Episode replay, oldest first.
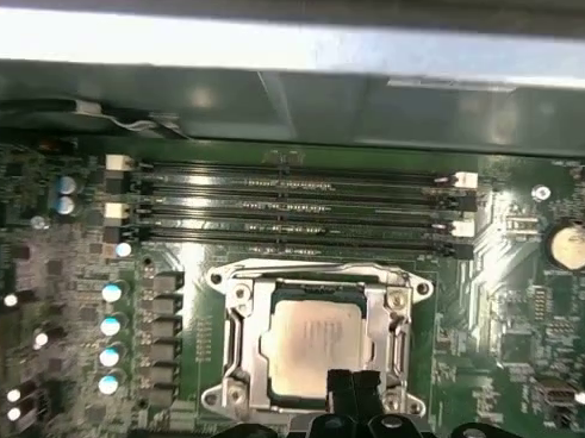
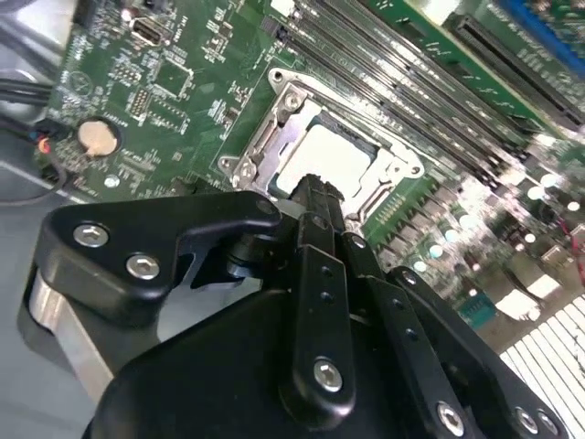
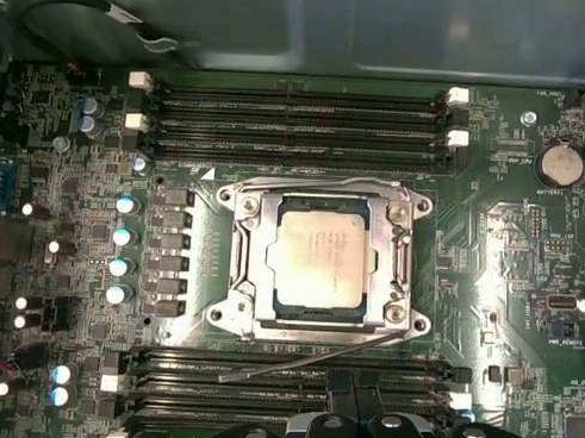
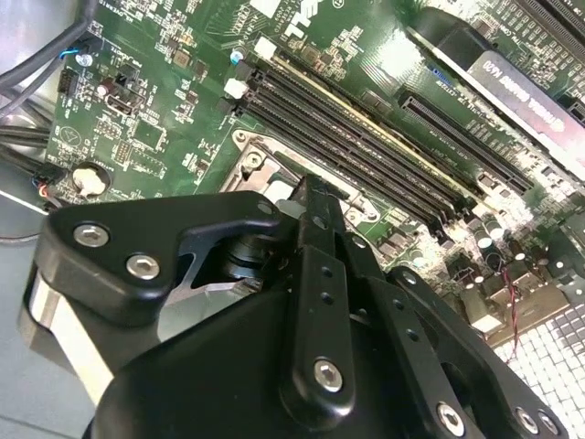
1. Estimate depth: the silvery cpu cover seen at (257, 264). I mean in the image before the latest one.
21.7 cm
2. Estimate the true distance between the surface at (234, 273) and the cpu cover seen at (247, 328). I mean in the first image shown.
2.5 cm
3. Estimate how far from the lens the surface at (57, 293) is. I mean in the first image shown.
22.3 cm
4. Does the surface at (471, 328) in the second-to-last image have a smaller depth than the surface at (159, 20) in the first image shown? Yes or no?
no
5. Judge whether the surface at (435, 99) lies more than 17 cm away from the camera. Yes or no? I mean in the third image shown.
yes
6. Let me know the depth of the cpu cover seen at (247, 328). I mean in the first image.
21.2 cm
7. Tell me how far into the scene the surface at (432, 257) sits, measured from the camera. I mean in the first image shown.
21.3 cm
